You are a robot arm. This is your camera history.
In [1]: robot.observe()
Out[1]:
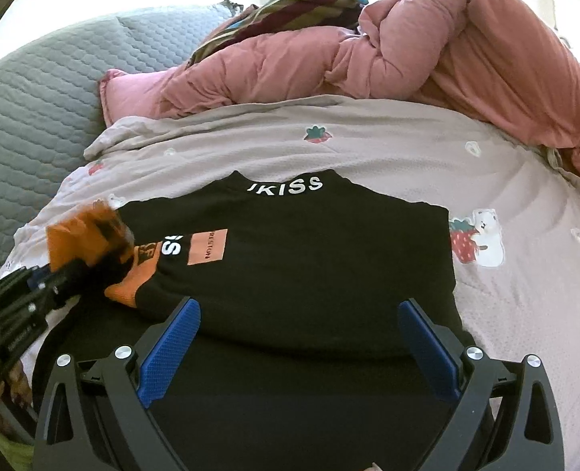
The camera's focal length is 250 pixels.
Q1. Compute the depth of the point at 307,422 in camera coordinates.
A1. 11.9 cm

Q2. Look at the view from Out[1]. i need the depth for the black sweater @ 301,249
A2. 22.6 cm

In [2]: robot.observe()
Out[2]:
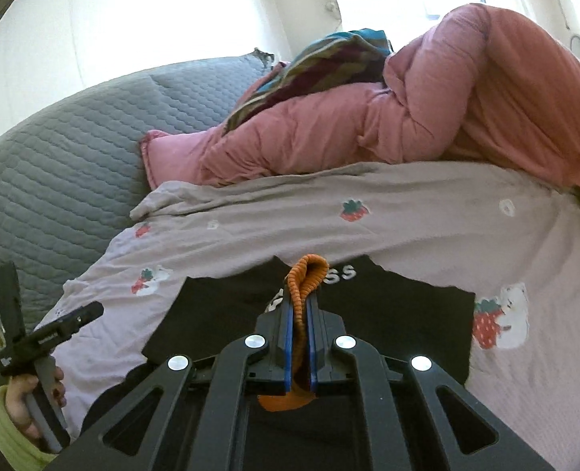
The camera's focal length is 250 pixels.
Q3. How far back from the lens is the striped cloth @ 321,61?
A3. 47.9 cm

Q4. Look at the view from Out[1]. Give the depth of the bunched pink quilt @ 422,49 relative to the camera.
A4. 31.4 cm

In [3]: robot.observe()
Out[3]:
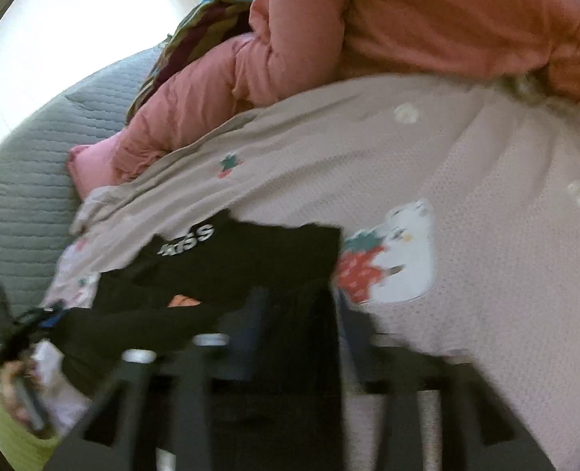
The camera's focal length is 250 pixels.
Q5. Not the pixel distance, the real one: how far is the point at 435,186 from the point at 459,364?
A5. 17.6 cm

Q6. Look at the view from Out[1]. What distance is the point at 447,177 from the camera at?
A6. 28.6 cm

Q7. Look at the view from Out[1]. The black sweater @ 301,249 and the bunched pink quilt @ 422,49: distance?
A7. 44.0 cm

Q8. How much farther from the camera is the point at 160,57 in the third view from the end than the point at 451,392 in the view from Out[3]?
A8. 72.1 cm

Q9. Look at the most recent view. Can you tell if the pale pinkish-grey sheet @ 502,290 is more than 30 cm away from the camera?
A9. no

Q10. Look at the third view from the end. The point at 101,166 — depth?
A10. 49.9 cm

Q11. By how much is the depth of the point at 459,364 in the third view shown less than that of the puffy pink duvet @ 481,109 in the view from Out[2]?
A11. 28.3 cm

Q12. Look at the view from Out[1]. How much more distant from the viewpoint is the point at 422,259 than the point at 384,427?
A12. 8.6 cm

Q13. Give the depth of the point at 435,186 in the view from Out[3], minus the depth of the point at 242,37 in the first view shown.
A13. -27.4 cm

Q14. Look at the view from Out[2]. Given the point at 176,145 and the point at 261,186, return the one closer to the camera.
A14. the point at 261,186

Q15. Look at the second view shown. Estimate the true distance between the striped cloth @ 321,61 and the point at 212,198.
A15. 44.6 cm

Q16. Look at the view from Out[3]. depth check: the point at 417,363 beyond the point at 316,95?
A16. no

